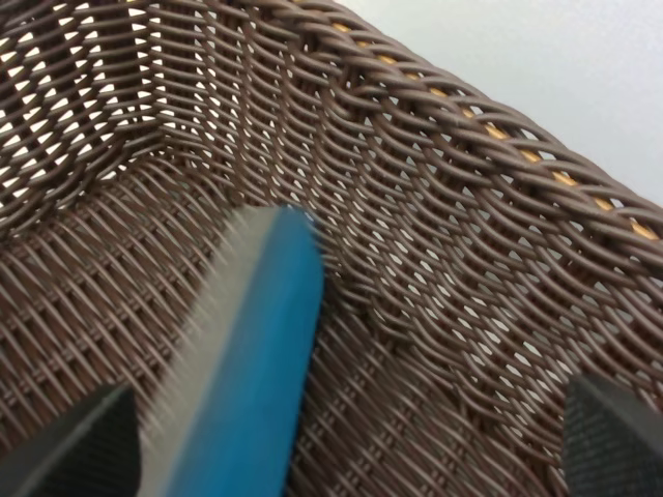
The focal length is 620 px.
The photo places the point at (540, 91) at a depth of 13 in.
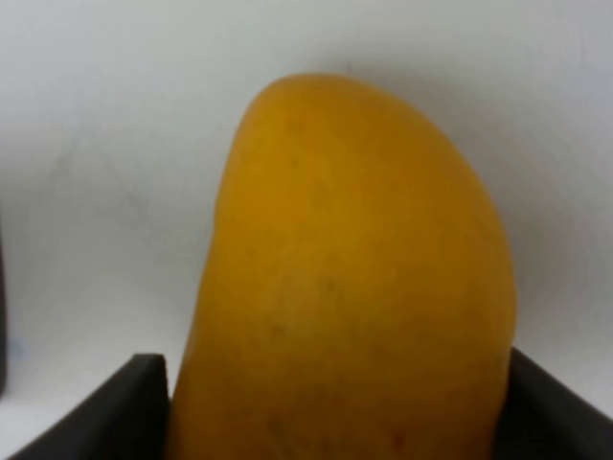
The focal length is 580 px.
The photo places the point at (442, 321) at a depth of 3 in.
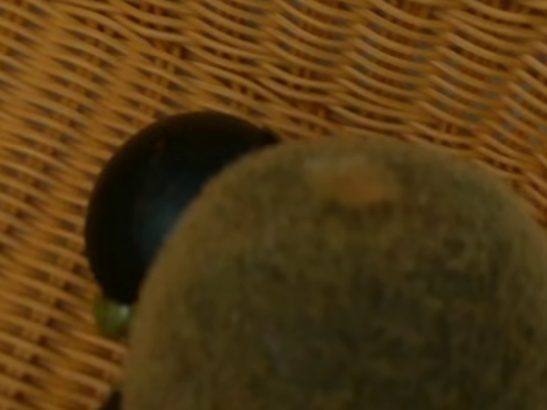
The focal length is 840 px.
The photo places the point at (73, 120) at a depth of 11 in.
